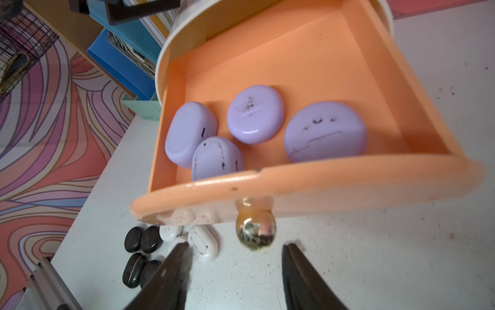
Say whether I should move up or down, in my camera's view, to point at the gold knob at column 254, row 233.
up
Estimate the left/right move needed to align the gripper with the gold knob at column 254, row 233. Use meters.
0.008 m right
